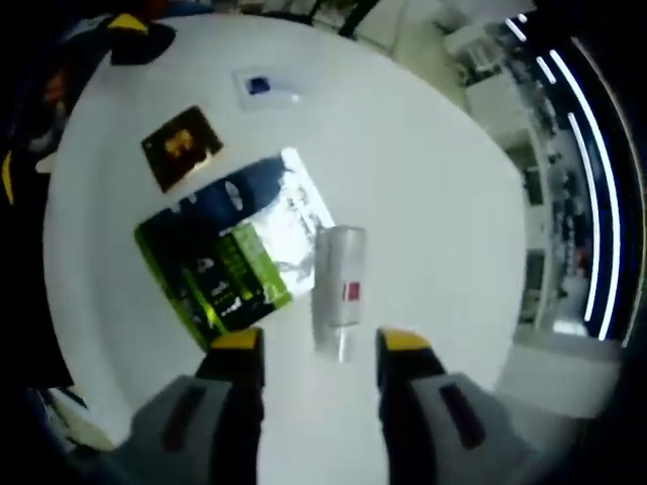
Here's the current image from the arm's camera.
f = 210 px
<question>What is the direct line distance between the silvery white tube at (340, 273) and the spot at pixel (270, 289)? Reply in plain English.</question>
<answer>As the crow flies, the silvery white tube at (340, 273) to the spot at pixel (270, 289) is 0.058 m.</answer>
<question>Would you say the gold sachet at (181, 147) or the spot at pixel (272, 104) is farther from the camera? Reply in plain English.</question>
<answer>Of the gold sachet at (181, 147) and the spot at pixel (272, 104), the more distant from the viewpoint is the spot at pixel (272, 104).</answer>
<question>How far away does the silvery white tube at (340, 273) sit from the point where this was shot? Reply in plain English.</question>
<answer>The distance from the camera to the silvery white tube at (340, 273) is 0.163 m.</answer>
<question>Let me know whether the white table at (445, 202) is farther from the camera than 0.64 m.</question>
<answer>No.</answer>
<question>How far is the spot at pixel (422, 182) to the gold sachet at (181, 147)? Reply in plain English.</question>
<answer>The actual distance between the spot at pixel (422, 182) and the gold sachet at (181, 147) is close to 0.268 m.</answer>
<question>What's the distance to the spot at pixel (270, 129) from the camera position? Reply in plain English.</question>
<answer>Looking through the camera, the spot at pixel (270, 129) is about 0.170 m away.</answer>
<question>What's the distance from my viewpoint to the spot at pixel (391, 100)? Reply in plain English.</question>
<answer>The camera is separated from the spot at pixel (391, 100) by 0.230 m.</answer>
